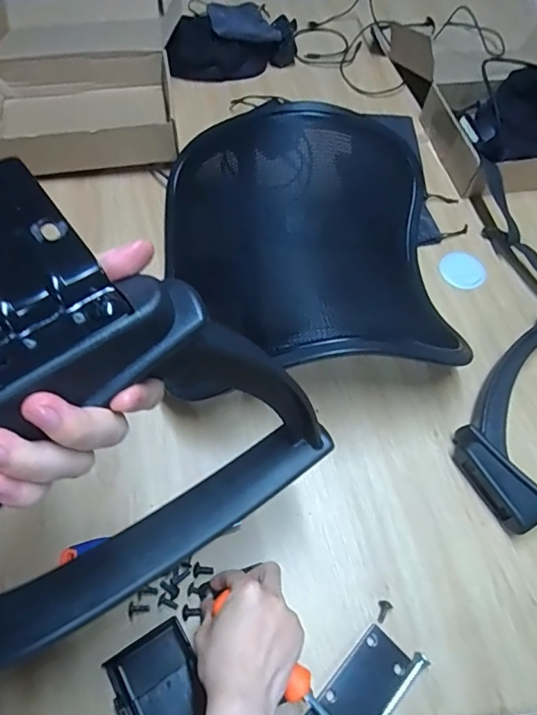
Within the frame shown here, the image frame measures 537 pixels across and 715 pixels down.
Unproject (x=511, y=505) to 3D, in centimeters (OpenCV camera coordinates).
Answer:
(26.7, 16.3, 54.4)

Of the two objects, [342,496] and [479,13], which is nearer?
[342,496]

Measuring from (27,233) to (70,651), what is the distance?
42.9cm

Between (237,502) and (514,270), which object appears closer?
(237,502)

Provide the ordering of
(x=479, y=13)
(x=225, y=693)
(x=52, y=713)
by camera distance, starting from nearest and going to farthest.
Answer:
(x=225, y=693) → (x=52, y=713) → (x=479, y=13)

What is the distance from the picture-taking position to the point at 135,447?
1.882ft

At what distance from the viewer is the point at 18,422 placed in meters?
0.22

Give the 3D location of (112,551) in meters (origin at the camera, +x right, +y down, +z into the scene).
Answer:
(-0.119, 0.147, 0.378)

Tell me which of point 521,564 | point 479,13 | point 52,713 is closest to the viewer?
point 52,713

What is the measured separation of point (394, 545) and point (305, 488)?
0.377 feet

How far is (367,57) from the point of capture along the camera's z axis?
3.387 ft

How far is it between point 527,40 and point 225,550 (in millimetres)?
1207

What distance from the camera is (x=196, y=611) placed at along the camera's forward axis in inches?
19.90

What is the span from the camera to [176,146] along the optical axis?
0.77 metres

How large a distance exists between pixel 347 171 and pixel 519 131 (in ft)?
1.12

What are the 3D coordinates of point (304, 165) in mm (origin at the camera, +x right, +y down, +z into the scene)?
(54, -289, 744)

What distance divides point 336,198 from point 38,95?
0.59 meters

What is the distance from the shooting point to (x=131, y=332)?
232mm

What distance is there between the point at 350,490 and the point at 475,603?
6.84 inches

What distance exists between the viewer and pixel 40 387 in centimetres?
21.7

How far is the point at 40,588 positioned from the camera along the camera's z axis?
1.160 feet

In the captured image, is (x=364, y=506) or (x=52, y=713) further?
(x=364, y=506)

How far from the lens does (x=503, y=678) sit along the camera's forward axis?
50.0 cm
